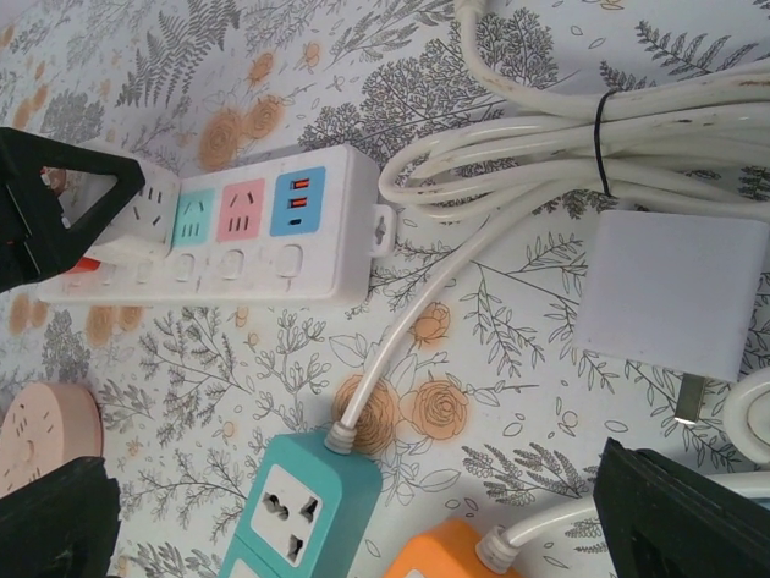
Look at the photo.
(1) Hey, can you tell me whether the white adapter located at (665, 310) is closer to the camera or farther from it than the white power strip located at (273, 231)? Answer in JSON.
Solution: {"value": "closer"}
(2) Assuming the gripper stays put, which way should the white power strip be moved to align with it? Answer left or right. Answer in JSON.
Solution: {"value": "right"}
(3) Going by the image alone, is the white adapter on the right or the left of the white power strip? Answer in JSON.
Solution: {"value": "right"}
